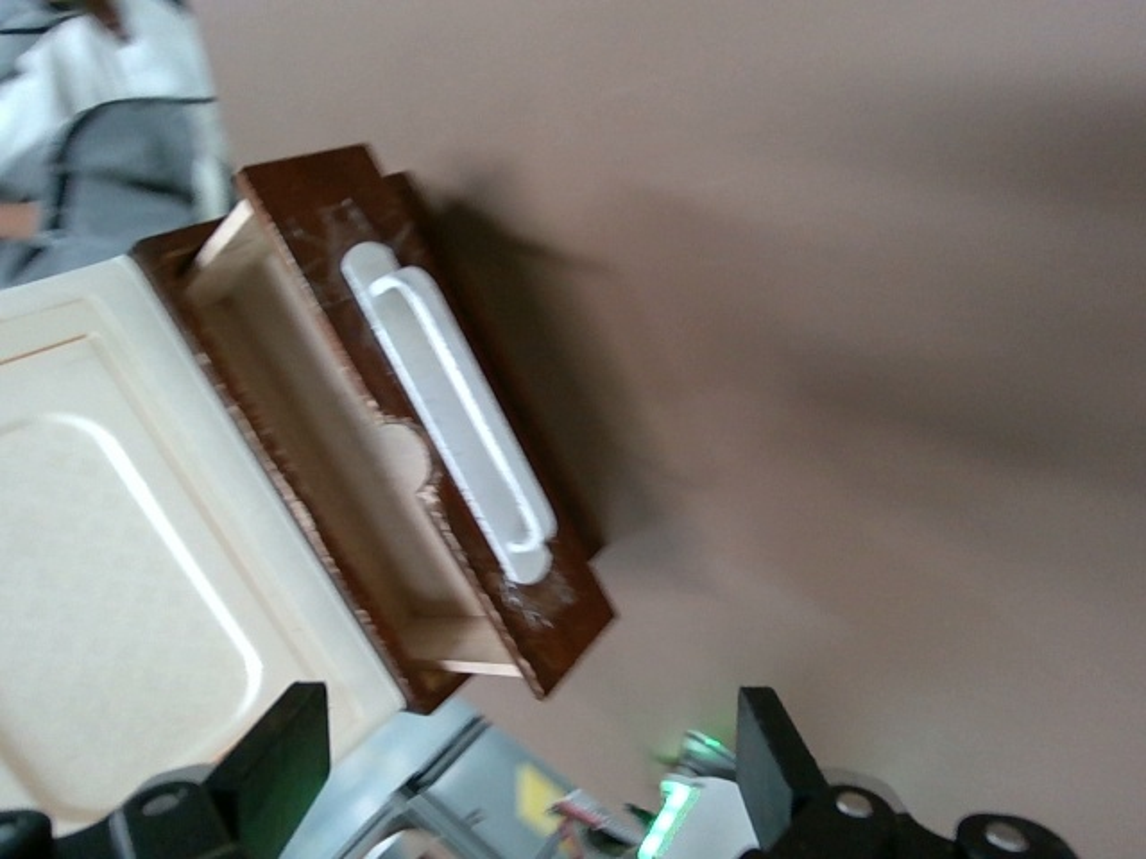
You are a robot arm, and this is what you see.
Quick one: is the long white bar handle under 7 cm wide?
yes

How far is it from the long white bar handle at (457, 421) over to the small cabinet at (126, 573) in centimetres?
about 20.6 cm

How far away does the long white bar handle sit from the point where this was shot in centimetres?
about 38.1 cm

